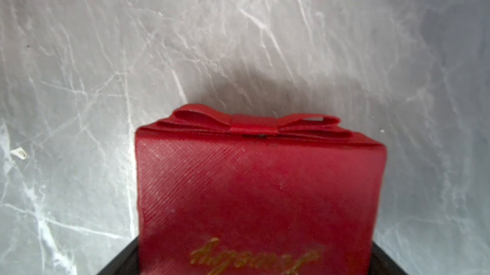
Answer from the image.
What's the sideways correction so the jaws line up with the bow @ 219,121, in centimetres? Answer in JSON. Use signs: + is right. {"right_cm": -1.2}
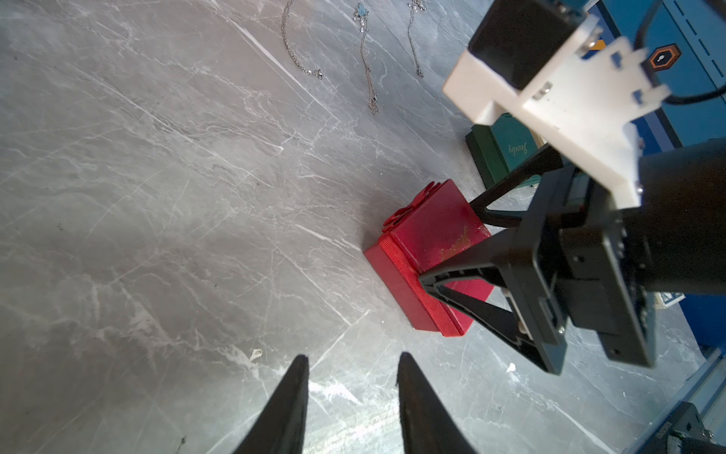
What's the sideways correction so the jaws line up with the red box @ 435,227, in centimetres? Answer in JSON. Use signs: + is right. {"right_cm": 6.2}
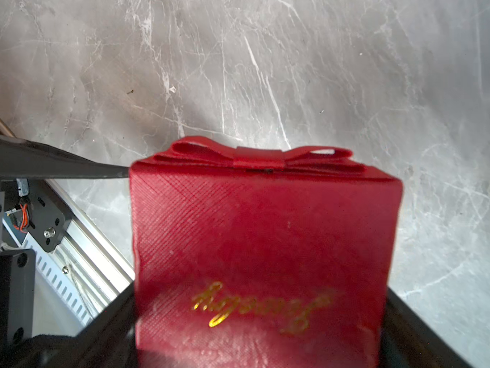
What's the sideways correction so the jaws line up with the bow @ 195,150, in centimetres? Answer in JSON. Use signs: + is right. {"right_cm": -2.0}
